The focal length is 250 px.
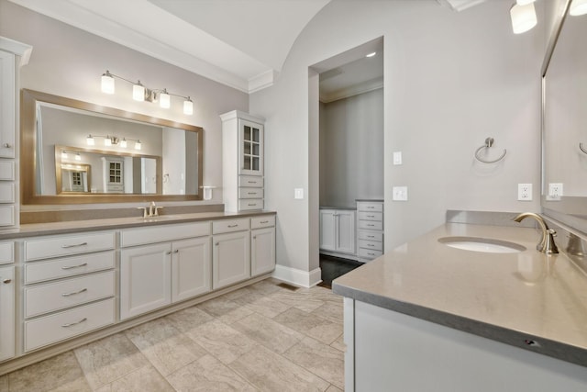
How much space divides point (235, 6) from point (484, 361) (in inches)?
125

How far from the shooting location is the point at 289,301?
99.9 inches

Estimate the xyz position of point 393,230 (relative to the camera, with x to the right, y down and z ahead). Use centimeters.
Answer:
(89, 31, 222)

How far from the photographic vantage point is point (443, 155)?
1.98 meters

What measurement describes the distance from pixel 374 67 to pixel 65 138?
3818 mm

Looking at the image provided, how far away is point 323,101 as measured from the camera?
491cm

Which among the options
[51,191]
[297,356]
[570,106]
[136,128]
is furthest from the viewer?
[136,128]

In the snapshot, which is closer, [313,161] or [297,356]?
[297,356]

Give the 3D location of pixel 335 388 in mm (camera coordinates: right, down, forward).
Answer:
(234, 1078, 1398)

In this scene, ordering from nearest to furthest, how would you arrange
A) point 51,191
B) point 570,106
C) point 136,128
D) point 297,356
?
1. point 570,106
2. point 297,356
3. point 51,191
4. point 136,128

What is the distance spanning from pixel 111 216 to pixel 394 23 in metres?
3.13

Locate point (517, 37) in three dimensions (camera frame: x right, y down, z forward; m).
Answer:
(1.52, -1.08, 1.70)

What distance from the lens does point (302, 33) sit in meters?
2.96

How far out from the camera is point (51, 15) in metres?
2.02

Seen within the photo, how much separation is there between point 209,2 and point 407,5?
71.7 inches

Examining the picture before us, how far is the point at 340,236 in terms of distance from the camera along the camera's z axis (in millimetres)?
4086

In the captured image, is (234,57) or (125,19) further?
(234,57)

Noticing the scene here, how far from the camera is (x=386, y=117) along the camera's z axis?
7.47 ft

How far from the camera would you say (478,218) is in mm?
1768

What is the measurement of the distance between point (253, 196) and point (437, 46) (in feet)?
7.95

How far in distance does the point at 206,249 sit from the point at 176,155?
1150 millimetres

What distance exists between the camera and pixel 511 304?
51cm
